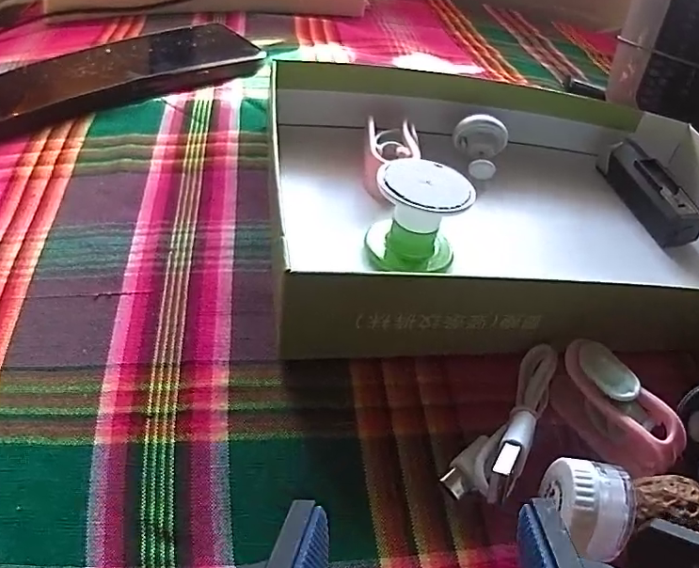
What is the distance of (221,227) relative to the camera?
217 mm

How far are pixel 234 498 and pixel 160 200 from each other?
0.132 meters

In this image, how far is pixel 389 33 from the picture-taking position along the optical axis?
0.411 m

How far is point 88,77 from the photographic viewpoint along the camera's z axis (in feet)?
0.916

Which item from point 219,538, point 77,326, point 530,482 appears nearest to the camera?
point 219,538

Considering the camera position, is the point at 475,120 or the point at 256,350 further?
the point at 475,120

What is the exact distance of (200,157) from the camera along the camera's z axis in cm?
25.0

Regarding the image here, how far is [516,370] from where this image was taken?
0.183 metres

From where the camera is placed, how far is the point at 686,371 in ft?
0.641

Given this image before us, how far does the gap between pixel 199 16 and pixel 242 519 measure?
0.379 metres

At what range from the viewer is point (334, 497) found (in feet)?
0.475

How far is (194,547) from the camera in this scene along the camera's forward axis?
130mm

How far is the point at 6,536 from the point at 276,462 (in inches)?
3.10

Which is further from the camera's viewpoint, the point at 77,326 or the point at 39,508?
the point at 77,326

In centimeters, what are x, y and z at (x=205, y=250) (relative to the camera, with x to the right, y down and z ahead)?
(-5.2, -1.3, 20.7)

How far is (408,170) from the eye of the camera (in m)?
0.199

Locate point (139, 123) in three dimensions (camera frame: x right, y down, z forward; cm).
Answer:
(-10.4, -8.1, 26.6)

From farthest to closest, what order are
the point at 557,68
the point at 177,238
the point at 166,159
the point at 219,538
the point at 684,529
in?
the point at 557,68
the point at 166,159
the point at 177,238
the point at 219,538
the point at 684,529

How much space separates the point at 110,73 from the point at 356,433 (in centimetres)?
24.1

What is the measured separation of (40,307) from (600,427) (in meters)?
0.187

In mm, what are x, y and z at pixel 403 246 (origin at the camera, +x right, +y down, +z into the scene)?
(19, -13, 204)

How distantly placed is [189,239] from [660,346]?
0.182 metres
